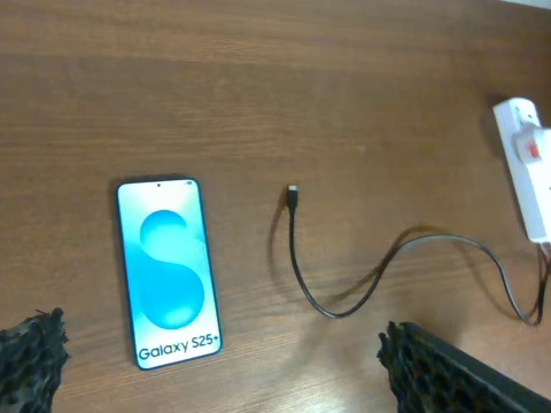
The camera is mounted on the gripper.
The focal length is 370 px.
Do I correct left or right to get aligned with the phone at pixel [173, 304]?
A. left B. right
A.

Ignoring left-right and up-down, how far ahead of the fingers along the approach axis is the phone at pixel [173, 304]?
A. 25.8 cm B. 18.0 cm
B.

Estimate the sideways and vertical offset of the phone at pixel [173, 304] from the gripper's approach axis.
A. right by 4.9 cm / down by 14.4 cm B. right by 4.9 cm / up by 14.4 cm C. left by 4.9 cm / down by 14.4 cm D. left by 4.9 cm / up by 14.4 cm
C.

